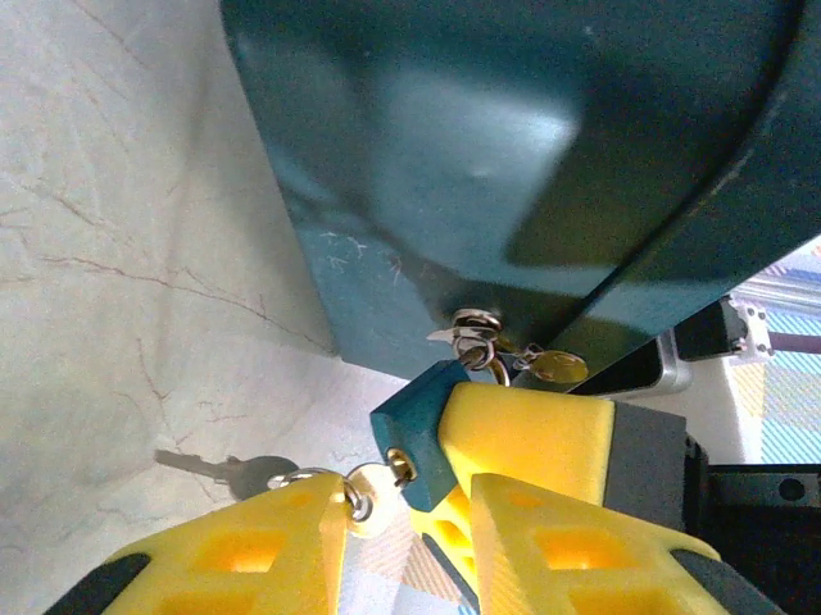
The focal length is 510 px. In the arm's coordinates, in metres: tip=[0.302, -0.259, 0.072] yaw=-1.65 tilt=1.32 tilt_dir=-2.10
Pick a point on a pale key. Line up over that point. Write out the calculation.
Pale key: pixel (362, 497)
Spot straight below the gripper: (154, 427)
Offset right in the picture ≈ -0.001 m
Offset up in the picture ≈ -0.004 m
Picture right, in the arm's axes = (cos(yaw), sin(yaw)) = (cos(-1.65), sin(-1.65)) = (-0.079, -0.997)
Picture up, in the arm's axes = (-sin(yaw), cos(yaw)) = (0.997, -0.079)
Move = offset right · picture right + offset up · picture up = -0.001 · (-0.079, -0.997) + (-0.004) · (0.997, -0.079) = (-0.004, 0.001) m
New position = tip + move = (0.302, -0.259) + (-0.004, 0.001) = (0.298, -0.258) m
Length of the move = √((-0.004)² + 0.001²) = 0.004 m
Lined up before moving (within 0.02 m)? 0.004 < 0.02, so yes
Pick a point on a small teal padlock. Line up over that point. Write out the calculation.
Small teal padlock: pixel (413, 424)
Spot straight below the gripper: (154, 427)
Offset right in the picture ≈ 0.016 m
Offset up in the picture ≈ -0.003 m
Picture right, in the arm's axes = (cos(yaw), sin(yaw)) = (cos(-1.65), sin(-1.65)) = (-0.079, -0.997)
Picture up, in the arm's axes = (-sin(yaw), cos(yaw)) = (0.997, -0.079)
Move = offset right · picture right + offset up · picture up = 0.016 · (-0.079, -0.997) + (-0.003) · (0.997, -0.079) = (-0.004, -0.016) m
New position = tip + move = (0.302, -0.259) + (-0.004, -0.016) = (0.298, -0.275) m
Length of the move = √((-0.004)² + (-0.016)²) = 0.016 m
Lined up before moving (within 0.02 m)? 0.016 < 0.02, so yes
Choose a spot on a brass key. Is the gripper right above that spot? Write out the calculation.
Brass key: pixel (558, 367)
Spot straight below the gripper: (154, 427)
Offset right in the picture ≈ 0.047 m
Offset up in the picture ≈ -0.014 m (as if seen from straight overhead; perspective puts the point's pixel above the landing spot)
Picture right, in the arm's axes = (cos(yaw), sin(yaw)) = (cos(-1.65), sin(-1.65)) = (-0.079, -0.997)
Picture up, in the arm's axes = (-sin(yaw), cos(yaw)) = (0.997, -0.079)
Move = offset right · picture right + offset up · picture up = 0.047 · (-0.079, -0.997) + (-0.014) · (0.997, -0.079) = (-0.018, -0.046) m
New position = tip + move = (0.302, -0.259) + (-0.018, -0.046) = (0.284, -0.305) m
Length of the move = √((-0.018)² + (-0.046)²) = 0.049 m
Lined up (within 0.02 m)? 0.049 ≥ 0.02, so no
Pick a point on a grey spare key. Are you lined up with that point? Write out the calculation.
Grey spare key: pixel (220, 473)
Spot straight below the gripper: (154, 427)
Offset right in the picture ≈ 0.005 m
Offset up in the picture ≈ -0.036 m
Picture right, in the arm's axes = (cos(yaw), sin(yaw)) = (cos(-1.65), sin(-1.65)) = (-0.079, -0.997)
Picture up, in the arm's axes = (-sin(yaw), cos(yaw)) = (0.997, -0.079)
Move = offset right · picture right + offset up · picture up = 0.005 · (-0.079, -0.997) + (-0.036) · (0.997, -0.079) = (-0.036, -0.002) m
New position = tip + move = (0.302, -0.259) + (-0.036, -0.002) = (0.266, -0.261) m
Length of the move = √((-0.036)² + (-0.002)²) = 0.036 m
Lined up (within 0.02 m)? 0.036 ≥ 0.02, so no
